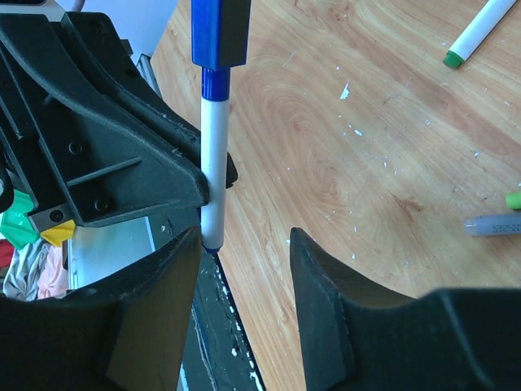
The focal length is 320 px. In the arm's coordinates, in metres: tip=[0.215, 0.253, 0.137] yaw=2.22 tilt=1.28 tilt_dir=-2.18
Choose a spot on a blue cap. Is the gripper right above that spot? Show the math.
Blue cap: at (220, 20)
Spot straight below the gripper: (373, 252)
Gap right in the image ≈ 0.056 m (as if seen from straight overhead; perspective puts the point's pixel left of the landing spot)
Gap up in the image ≈ 0.043 m
Image right, in the arm's axes = (cos(yaw), sin(yaw)) = (cos(2.22), sin(2.22)) = (-0.605, 0.797)
Image up, in the arm's axes = (-sin(yaw), cos(yaw)) = (-0.797, -0.605)
Move = gap right × image right + gap up × image up = 0.056 × (-0.605, 0.797) + 0.043 × (-0.797, -0.605) = (-0.068, 0.019) m
Target = tip + move = (0.215, 0.253) + (-0.068, 0.019) = (0.147, 0.272) m
Distance to move = √((-0.068)² + 0.019²) = 0.071 m
Lined up (within 0.02 m)? 0.071 ≥ 0.02, so no
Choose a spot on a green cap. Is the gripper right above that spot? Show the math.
Green cap: at (453, 60)
Spot straight below the gripper: (373, 252)
Gap right in the image ≈ 0.075 m
Gap up in the image ≈ 0.120 m
Image right, in the arm's axes = (cos(yaw), sin(yaw)) = (cos(2.22), sin(2.22)) = (-0.605, 0.797)
Image up, in the arm's axes = (-sin(yaw), cos(yaw)) = (-0.797, -0.605)
Move = gap right × image right + gap up × image up = 0.075 × (-0.605, 0.797) + 0.120 × (-0.797, -0.605) = (-0.141, -0.013) m
Target = tip + move = (0.215, 0.253) + (-0.141, -0.013) = (0.074, 0.240) m
Distance to move = √((-0.141)² + (-0.013)²) = 0.142 m
Lined up (within 0.02 m)? 0.142 ≥ 0.02, so no
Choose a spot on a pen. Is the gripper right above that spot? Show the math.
Pen: at (466, 46)
Spot straight below the gripper: (373, 252)
Gap right in the image ≈ 0.083 m
Gap up in the image ≈ 0.124 m
Image right, in the arm's axes = (cos(yaw), sin(yaw)) = (cos(2.22), sin(2.22)) = (-0.605, 0.797)
Image up, in the arm's axes = (-sin(yaw), cos(yaw)) = (-0.797, -0.605)
Move = gap right × image right + gap up × image up = 0.083 × (-0.605, 0.797) + 0.124 × (-0.797, -0.605) = (-0.149, -0.009) m
Target = tip + move = (0.215, 0.253) + (-0.149, -0.009) = (0.066, 0.244) m
Distance to move = √((-0.149)² + (-0.009)²) = 0.149 m
Lined up (within 0.02 m)? 0.149 ≥ 0.02, so no
